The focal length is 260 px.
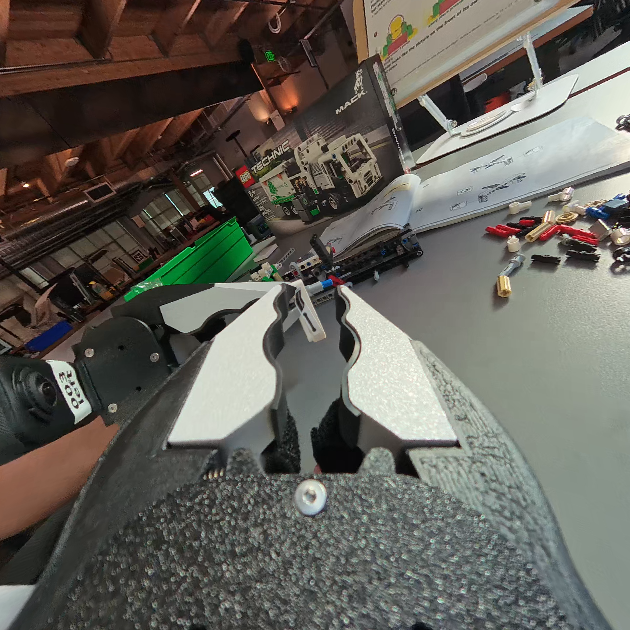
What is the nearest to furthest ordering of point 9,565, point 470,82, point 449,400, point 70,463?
point 449,400
point 70,463
point 9,565
point 470,82

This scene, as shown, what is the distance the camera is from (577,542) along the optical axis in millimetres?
90

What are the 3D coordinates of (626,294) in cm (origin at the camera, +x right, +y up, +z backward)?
(16.6, 1.1, -14.1)

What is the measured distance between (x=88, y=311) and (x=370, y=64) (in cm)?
347.8

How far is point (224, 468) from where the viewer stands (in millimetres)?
64

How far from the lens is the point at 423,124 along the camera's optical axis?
1259 mm

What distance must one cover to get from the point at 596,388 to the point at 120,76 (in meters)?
5.910

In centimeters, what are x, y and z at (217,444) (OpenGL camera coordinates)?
(-2.3, -3.1, -6.3)

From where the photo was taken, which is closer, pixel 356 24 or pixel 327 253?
pixel 327 253

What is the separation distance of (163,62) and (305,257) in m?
6.274

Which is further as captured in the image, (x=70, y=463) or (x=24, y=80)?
(x=24, y=80)

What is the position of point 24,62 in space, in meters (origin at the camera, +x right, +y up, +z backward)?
(-3.403, 2.957, -3.099)

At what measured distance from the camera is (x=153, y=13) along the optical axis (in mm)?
3903

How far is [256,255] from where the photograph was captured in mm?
712

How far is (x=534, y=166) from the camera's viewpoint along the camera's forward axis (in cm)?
28.4

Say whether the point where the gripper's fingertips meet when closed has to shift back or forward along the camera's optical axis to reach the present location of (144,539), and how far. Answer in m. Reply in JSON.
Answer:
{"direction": "back", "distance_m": 0.108}

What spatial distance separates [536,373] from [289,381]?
0.172m

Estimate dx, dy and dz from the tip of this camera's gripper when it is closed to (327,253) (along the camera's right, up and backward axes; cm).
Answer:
(1.4, 5.1, -13.1)

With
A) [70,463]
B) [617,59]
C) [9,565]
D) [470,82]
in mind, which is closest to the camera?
[70,463]

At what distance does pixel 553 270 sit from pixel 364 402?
187mm

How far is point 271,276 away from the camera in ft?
1.091

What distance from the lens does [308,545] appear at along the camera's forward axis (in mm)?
44

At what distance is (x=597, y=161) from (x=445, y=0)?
356 mm

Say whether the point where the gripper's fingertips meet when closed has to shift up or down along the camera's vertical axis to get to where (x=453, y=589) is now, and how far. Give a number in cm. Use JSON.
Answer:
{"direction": "down", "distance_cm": 5.6}

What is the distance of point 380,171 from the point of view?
468mm

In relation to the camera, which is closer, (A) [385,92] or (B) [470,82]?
(A) [385,92]

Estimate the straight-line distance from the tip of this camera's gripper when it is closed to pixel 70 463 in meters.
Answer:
0.286
